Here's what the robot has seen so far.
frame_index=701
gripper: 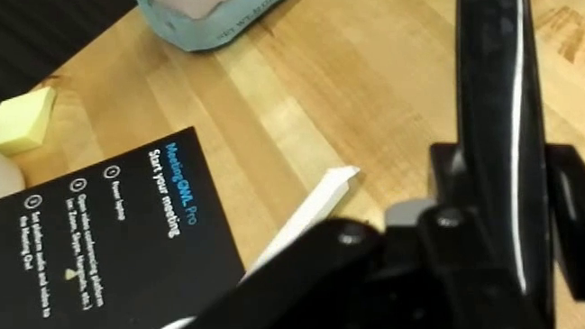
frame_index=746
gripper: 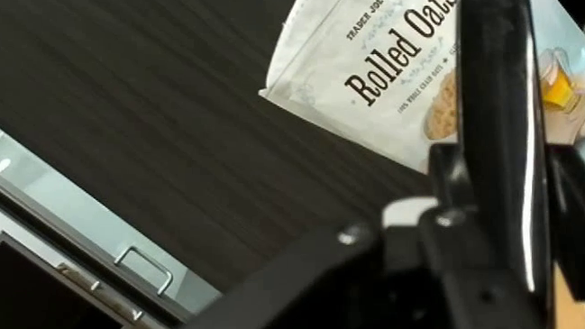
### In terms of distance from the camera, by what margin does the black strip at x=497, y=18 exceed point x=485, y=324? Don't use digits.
Eighty-one millimetres

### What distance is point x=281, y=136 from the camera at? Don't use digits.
Eight hundred sixty-one millimetres

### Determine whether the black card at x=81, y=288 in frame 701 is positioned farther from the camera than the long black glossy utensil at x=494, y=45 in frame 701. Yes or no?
Yes

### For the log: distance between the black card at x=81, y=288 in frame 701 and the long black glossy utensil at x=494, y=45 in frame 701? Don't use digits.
Three hundred six millimetres

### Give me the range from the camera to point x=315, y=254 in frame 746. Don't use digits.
One hundred fourteen millimetres

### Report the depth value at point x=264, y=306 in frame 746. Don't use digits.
One hundred two millimetres

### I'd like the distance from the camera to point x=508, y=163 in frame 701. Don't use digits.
One hundred fifty-one millimetres

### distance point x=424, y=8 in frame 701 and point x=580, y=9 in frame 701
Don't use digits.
Ninety-nine millimetres

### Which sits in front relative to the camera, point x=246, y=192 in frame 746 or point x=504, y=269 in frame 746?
Point x=504, y=269 in frame 746

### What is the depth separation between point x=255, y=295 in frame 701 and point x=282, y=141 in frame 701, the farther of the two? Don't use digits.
Three hundred fourteen millimetres

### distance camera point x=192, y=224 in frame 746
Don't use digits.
Eight hundred ninety-five millimetres

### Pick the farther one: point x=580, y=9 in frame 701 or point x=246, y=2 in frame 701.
Point x=246, y=2 in frame 701

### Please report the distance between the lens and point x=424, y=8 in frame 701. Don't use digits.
Four hundred eleven millimetres

